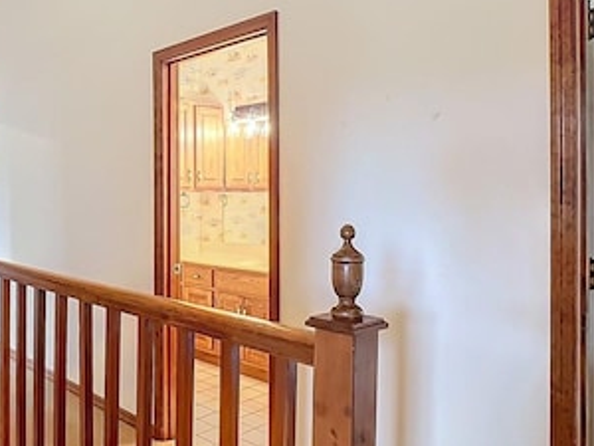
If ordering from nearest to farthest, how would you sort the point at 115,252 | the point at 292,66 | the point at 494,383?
the point at 494,383, the point at 292,66, the point at 115,252

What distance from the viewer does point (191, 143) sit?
5.21 m

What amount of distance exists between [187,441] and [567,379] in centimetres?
108

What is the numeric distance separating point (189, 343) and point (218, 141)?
410cm

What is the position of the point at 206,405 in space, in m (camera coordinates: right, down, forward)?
(-0.60, 1.17, 3.89)

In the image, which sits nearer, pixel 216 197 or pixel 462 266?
pixel 462 266

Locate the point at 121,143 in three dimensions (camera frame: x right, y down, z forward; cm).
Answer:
(-99, -45, 320)

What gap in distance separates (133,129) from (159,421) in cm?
154

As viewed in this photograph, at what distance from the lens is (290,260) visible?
8.14 ft

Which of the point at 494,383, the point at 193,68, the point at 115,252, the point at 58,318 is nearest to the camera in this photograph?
the point at 58,318

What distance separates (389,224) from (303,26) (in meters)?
0.84

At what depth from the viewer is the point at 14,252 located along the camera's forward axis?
4.12 meters

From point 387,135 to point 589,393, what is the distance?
0.95 m

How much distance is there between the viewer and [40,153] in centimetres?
384

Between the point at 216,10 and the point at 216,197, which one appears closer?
the point at 216,10

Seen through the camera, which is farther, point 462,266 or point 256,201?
point 256,201

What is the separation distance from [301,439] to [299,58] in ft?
4.96

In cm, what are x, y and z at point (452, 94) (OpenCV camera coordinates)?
(47, -41, 202)

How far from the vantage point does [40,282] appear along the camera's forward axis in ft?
5.92

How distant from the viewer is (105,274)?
3361 mm

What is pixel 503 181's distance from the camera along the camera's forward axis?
1.95 m

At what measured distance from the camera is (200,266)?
493 centimetres

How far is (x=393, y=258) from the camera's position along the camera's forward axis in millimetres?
2183
